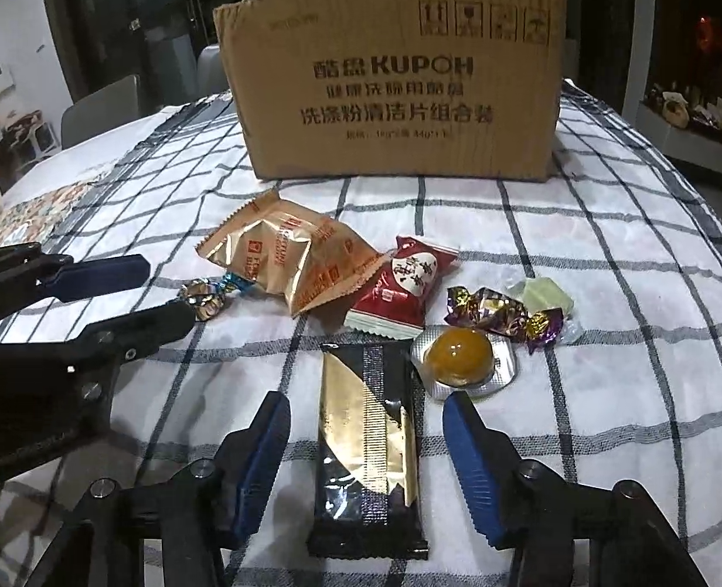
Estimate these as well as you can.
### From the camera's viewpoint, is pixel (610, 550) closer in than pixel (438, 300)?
Yes

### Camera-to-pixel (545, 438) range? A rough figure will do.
Approximately 5 in

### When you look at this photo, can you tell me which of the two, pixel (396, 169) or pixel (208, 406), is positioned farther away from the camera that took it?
Pixel (396, 169)

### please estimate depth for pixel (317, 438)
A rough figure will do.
Approximately 5 in

